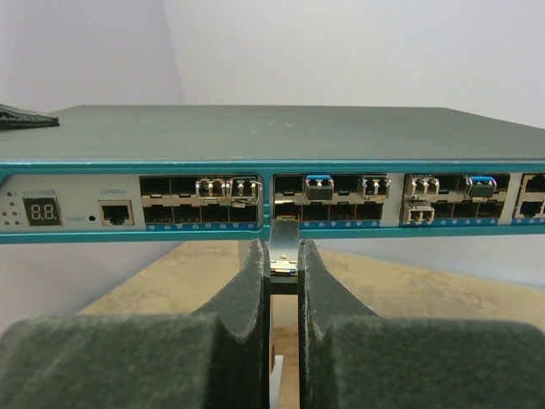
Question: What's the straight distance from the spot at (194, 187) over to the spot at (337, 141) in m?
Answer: approximately 0.093 m

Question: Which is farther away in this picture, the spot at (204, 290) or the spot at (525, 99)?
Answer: the spot at (204, 290)

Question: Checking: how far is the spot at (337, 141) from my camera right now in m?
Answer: approximately 0.223 m

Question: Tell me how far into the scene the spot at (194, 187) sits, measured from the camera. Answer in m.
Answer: approximately 0.182 m

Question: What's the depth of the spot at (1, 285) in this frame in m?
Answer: approximately 0.551 m

